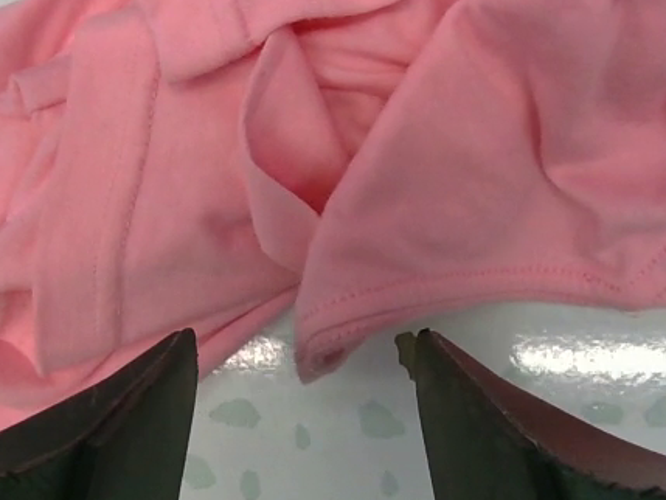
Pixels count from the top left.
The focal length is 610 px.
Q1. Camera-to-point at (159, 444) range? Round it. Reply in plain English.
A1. Depth: 11 centimeters.

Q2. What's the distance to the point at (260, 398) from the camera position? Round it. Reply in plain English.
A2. 20 centimeters, roughly.

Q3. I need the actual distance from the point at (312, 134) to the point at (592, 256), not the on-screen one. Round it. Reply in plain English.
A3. About 8 centimeters apart.

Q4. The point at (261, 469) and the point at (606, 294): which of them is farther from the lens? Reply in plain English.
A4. The point at (261, 469), it's more distant.

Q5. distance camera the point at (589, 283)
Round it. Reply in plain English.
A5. Roughly 16 centimeters from the viewpoint.

